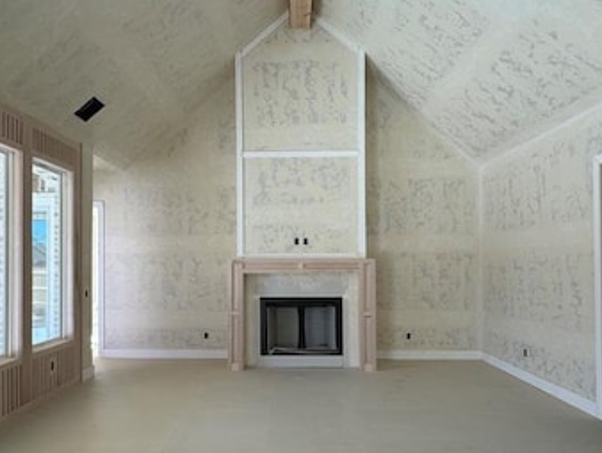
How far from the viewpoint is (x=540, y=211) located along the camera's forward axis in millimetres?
5426

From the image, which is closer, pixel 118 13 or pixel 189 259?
pixel 118 13

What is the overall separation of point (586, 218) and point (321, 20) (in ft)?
13.5

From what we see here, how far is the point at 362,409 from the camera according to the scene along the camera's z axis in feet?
15.0

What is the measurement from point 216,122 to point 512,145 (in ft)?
12.9

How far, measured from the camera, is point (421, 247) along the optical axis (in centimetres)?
720

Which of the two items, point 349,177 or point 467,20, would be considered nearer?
point 467,20

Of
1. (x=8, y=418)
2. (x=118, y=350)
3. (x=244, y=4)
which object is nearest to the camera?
(x=8, y=418)

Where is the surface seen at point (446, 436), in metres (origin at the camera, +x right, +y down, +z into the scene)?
(1.13, 1.65, 3.84)

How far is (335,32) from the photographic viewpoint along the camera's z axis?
6803 millimetres

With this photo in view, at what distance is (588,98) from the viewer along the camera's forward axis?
443cm

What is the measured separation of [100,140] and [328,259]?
3.17 meters

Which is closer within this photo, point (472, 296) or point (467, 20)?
point (467, 20)

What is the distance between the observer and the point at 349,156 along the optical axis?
22.2 ft

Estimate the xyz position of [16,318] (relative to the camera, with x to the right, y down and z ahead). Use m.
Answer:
(-2.55, 0.83, 4.28)

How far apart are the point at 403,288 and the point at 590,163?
3.19m

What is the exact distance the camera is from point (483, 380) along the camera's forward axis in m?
5.76

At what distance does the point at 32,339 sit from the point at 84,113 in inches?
92.9

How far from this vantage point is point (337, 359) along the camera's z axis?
656 centimetres

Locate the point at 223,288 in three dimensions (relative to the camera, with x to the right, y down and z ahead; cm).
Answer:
(-113, 91, 711)

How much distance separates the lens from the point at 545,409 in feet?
15.1

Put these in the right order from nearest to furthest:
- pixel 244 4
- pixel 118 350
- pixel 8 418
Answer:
1. pixel 8 418
2. pixel 244 4
3. pixel 118 350

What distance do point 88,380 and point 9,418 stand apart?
5.06 feet
